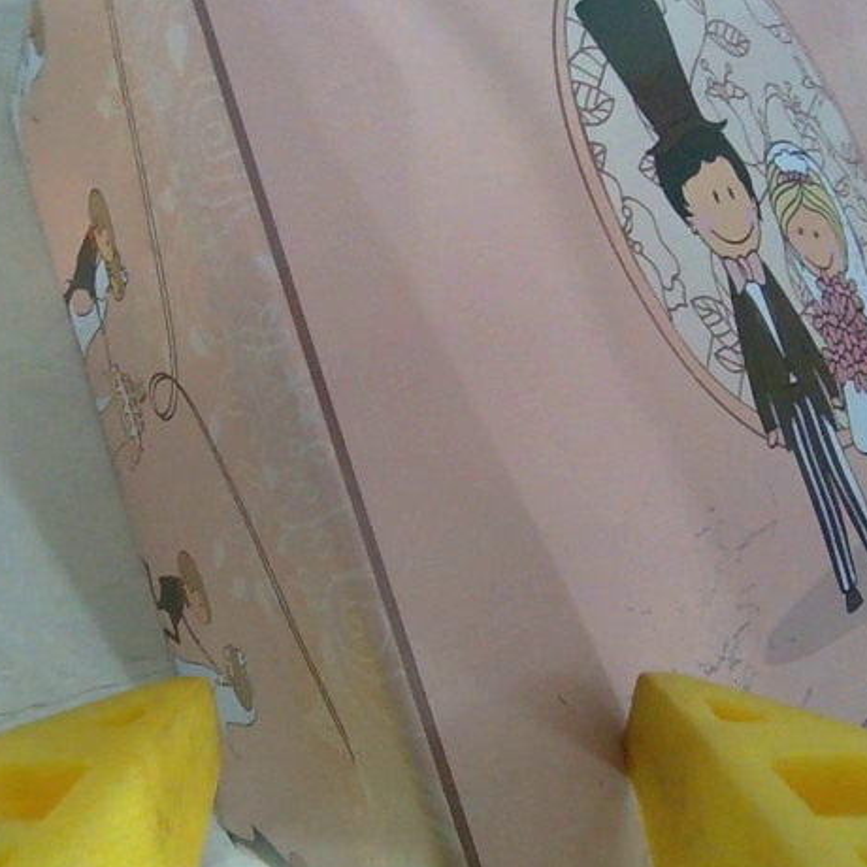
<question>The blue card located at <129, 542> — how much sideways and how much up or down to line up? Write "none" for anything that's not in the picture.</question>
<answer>none</answer>
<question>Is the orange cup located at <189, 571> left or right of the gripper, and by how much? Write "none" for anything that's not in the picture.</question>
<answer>none</answer>
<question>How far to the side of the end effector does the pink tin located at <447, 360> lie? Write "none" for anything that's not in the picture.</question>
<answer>Right by 0.003 m.</answer>
